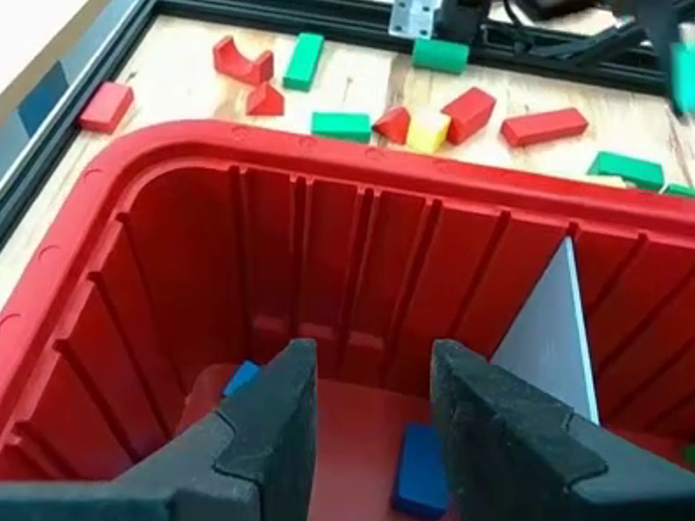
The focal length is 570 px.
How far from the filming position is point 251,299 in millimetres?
345

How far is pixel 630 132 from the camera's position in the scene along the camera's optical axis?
630 millimetres

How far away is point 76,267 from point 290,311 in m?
0.150

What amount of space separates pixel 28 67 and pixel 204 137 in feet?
1.279

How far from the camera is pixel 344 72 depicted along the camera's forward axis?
0.647 metres

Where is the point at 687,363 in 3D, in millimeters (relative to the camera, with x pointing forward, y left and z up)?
(334, -195, -60)

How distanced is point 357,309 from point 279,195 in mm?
96

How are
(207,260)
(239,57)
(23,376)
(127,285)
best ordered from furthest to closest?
1. (239,57)
2. (207,260)
3. (127,285)
4. (23,376)

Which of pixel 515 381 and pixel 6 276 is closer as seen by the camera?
pixel 515 381

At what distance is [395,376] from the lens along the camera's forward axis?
1.282 ft

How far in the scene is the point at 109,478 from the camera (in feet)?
0.875

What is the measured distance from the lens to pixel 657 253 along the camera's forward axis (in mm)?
273

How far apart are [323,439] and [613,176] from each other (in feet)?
1.230

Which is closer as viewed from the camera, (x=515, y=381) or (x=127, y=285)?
(x=515, y=381)

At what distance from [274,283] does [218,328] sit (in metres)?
0.064

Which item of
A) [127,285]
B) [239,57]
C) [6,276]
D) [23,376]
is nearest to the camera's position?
[23,376]

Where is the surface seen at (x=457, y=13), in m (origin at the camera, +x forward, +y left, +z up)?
(0.642, -0.122, 0.277)

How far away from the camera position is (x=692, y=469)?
395mm

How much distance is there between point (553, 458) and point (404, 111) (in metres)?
0.558

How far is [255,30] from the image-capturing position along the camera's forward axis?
0.679 m

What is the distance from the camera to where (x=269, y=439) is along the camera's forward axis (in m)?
0.066

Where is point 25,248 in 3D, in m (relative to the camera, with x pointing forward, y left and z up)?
(0.449, 0.263, 0.010)

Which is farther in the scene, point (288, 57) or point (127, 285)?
point (288, 57)
